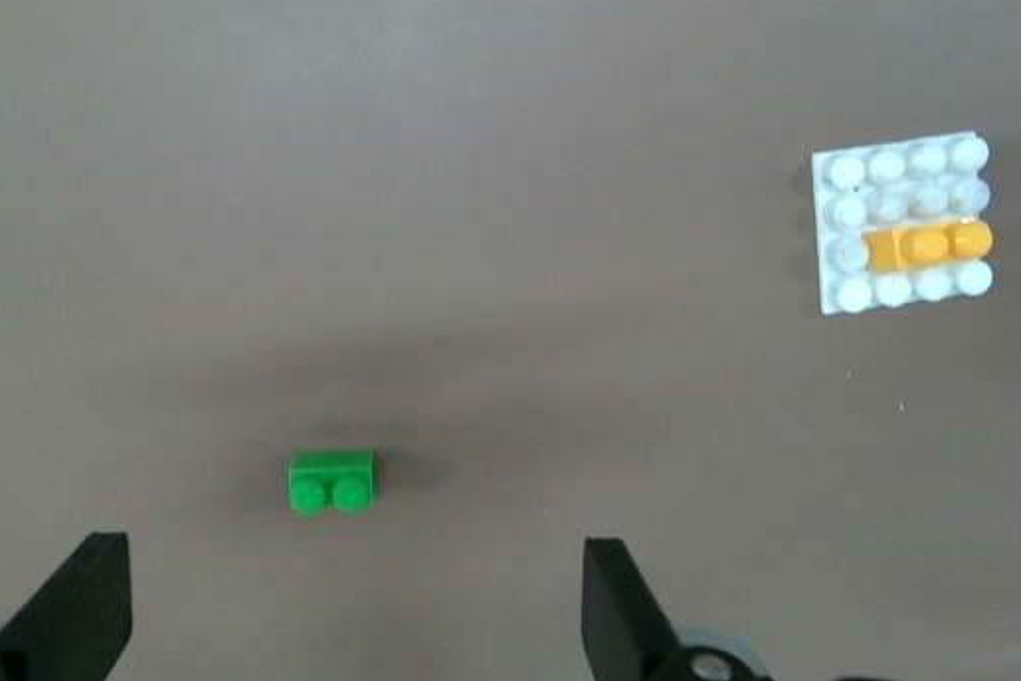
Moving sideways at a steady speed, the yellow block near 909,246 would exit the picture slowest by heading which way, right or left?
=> Left
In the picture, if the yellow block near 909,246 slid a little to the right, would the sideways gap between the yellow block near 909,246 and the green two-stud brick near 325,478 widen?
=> Yes
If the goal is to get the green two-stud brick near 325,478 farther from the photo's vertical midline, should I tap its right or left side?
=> Right
